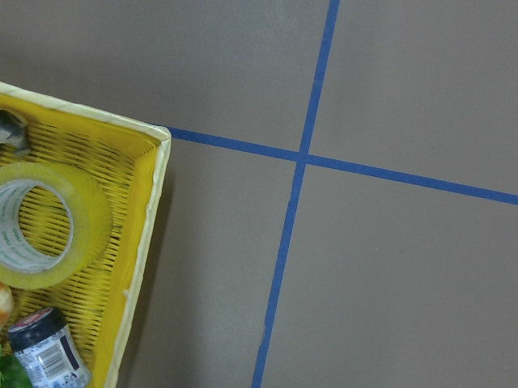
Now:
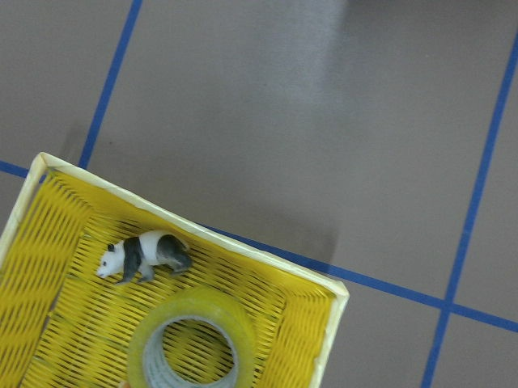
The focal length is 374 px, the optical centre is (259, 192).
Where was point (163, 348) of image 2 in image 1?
[21, 228]
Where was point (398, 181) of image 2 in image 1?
[242, 35]
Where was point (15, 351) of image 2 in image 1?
out of view
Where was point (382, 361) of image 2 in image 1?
[243, 218]
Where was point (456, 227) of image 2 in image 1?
[306, 78]
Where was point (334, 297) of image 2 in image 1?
[159, 143]
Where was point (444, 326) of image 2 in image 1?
[301, 179]
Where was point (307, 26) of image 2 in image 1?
out of view
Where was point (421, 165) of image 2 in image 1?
[264, 16]
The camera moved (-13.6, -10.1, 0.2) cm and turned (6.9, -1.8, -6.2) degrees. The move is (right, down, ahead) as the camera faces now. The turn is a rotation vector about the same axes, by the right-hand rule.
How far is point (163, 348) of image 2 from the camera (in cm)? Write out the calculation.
Same point in image 1: (21, 228)
Lens distortion: small
Without the rotation = (21, 228) rotated by (-6.9, 1.8, 6.2) degrees = (29, 248)
Parallax in x = 29 - 163 = -134 px
Pixels from centre = 29 - 259 = -230 px
Depth = (focal length · move right - pixels from centre · move ahead) / parallax = (374 · (-13.6) - (-230) · 0.2) / (-134) = (-5086.4 - (-46)) / (-134) = -5040.4 / (-134) = 37.6 cm
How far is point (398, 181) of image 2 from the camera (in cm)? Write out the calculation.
Same point in image 1: (242, 35)
Lens distortion: small
Without the rotation = (242, 35) rotated by (-6.9, 1.8, 6.2) degrees = (268, 85)
Parallax in x = 268 - 398 = -130 px
Pixels from centre = 268 - 259 = 9 px
Depth = (focal length · move right - pixels from centre · move ahead) / parallax = (374 · (-13.6) - 9 · 0.2) / (-130) = (-5086.4 - 1.8) / (-130) = -5088.2 / (-130) = 39.1 cm
